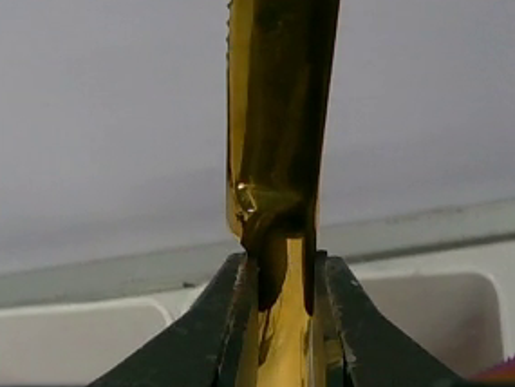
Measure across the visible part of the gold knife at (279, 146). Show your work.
Physical size ≈ 1.7 cm
Endpoints: (228, 143), (320, 150)
Apparent size = √((320 - 228)² + (150 - 143)²) = 92 px
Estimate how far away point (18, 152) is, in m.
0.35
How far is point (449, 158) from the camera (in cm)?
35.8
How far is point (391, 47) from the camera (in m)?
0.30
